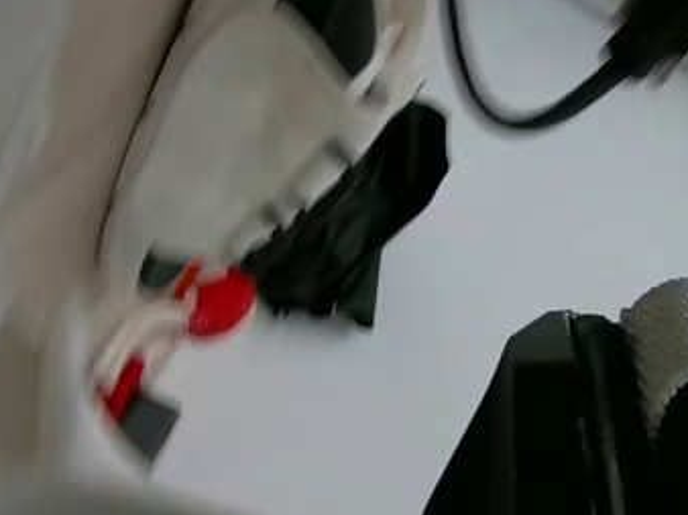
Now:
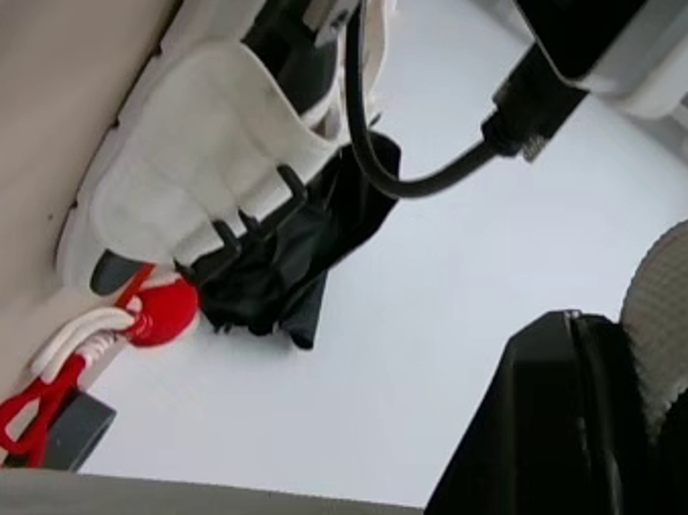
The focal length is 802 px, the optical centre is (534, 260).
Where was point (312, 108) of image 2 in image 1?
[359, 75]
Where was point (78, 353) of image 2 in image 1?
[135, 354]
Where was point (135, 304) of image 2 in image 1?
[191, 294]
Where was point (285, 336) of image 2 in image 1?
[345, 317]
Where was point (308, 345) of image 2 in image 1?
[368, 324]
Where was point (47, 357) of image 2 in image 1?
[106, 360]
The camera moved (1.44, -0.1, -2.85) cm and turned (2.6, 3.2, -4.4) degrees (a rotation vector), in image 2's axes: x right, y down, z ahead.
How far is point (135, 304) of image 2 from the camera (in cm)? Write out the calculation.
Match in image 1: (191, 294)
Lens distortion: small
Without the rotation = (191, 294) rotated by (-2.6, -3.2, 4.4) degrees = (133, 303)
Parallax in x = 133 - 135 = -2 px, too small to triangulate
Depth ≈ 53.8 cm
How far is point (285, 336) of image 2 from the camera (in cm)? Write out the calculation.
Match in image 1: (345, 317)
Lens distortion: small
Without the rotation = (345, 317) rotated by (-2.6, -3.2, 4.4) degrees = (291, 338)
Parallax in x = 291 - 285 = 6 px, too small to triangulate
Depth ≈ 92.4 cm
